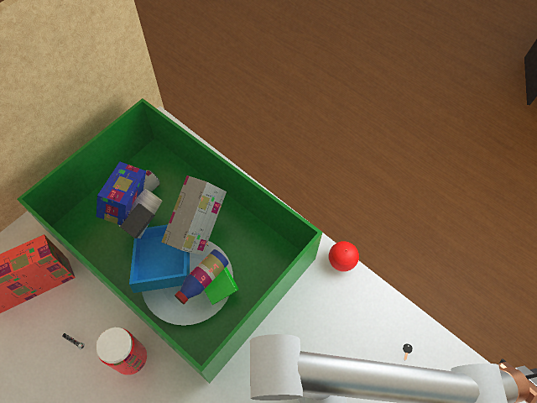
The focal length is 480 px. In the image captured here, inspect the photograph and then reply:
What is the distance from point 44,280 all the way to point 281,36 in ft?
5.900

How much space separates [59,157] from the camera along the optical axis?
4.198 ft

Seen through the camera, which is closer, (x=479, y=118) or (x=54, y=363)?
(x=54, y=363)

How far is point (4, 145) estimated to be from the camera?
3.657 feet

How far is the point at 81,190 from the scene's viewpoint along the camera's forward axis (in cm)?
129.4

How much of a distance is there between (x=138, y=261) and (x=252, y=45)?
1600 mm

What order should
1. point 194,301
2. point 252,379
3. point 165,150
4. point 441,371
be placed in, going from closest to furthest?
point 252,379 → point 441,371 → point 194,301 → point 165,150

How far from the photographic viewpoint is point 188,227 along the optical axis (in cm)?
111.2

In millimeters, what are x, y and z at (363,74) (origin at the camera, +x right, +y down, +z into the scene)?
(470, -628, 2379)

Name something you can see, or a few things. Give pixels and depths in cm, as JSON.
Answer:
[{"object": "bottle", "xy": [202, 275], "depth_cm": 108.5}, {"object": "jar", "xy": [121, 351], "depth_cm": 99.1}]

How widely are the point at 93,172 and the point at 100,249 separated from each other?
8.19 inches

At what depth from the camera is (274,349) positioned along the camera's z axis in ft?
2.519

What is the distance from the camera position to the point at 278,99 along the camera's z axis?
229.8 cm

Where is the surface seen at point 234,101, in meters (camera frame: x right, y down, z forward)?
(-0.161, -0.476, 2.289)

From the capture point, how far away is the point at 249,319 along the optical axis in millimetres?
1029

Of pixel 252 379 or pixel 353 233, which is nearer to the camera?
pixel 252 379

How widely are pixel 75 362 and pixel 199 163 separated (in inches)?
22.73

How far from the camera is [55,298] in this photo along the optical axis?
1.196m
